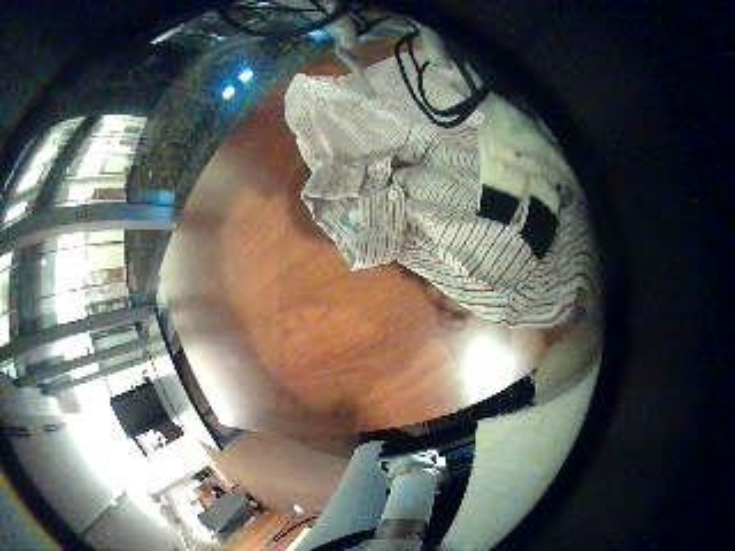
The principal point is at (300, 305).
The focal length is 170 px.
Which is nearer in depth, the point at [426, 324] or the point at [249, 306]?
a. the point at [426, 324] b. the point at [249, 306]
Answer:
a. the point at [426, 324]
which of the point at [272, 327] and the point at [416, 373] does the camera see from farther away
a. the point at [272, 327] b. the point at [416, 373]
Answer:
a. the point at [272, 327]
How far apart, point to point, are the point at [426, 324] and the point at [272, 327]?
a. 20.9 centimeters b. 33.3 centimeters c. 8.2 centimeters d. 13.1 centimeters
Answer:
a. 20.9 centimeters
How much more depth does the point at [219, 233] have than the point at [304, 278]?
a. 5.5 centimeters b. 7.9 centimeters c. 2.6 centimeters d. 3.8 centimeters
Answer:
b. 7.9 centimeters
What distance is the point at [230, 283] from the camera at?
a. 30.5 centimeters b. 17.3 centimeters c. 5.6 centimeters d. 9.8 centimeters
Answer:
a. 30.5 centimeters
